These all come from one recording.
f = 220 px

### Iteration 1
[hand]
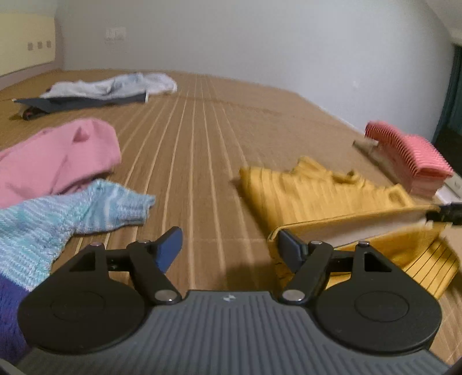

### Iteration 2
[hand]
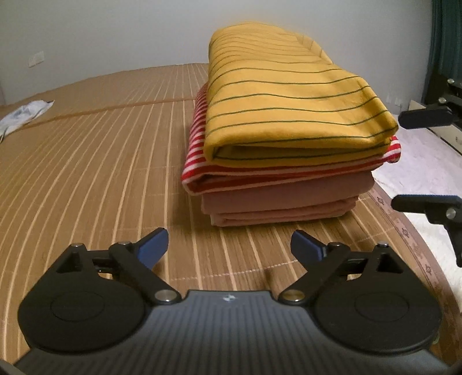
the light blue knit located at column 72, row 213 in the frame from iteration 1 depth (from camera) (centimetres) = 16.2
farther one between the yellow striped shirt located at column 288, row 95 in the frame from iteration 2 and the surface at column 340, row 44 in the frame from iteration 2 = surface at column 340, row 44 in the frame from iteration 2
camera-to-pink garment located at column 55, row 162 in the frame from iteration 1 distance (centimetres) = 18.3
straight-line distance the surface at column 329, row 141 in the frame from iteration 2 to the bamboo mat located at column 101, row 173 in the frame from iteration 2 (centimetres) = 32.0
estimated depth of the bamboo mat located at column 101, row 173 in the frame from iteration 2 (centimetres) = 30.2
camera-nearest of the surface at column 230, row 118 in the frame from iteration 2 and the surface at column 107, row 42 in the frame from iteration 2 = surface at column 230, row 118 in the frame from iteration 2
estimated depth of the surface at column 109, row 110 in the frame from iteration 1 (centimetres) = 46.2
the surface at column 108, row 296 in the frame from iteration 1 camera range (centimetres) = 5.6
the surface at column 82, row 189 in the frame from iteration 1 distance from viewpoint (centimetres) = 20.8
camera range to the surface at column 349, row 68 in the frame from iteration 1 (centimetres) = 152.3
